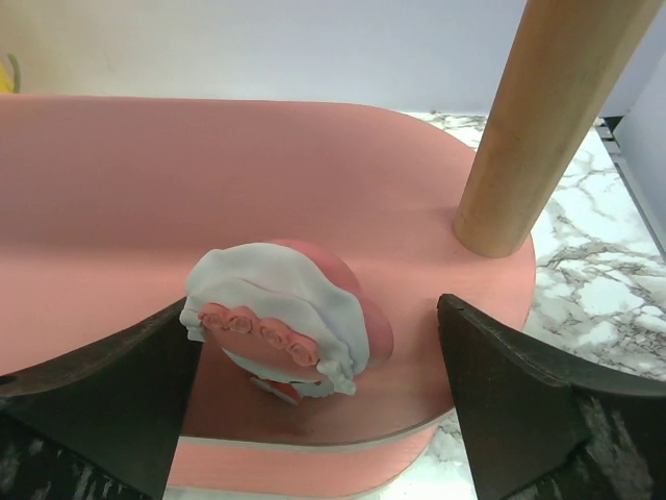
Input: Which would the camera see as farther away: the wooden post seen at (526,125) or the pink-and-white figurine seen at (283,328)?
A) the pink-and-white figurine
B) the wooden post
Output: B
Input: Of the point at (35,326) and the point at (273,170), is the latter farther from the camera?
A) Yes
B) No
Output: A
Input: What depth would a depth sensor at the camera report for the point at (403,395)?
A) 11.7 inches
B) 25.3 inches
C) 5.4 inches
Output: C
Input: Is the point at (54,223) out past 5.4 inches from the camera?
A) Yes
B) No
Output: A
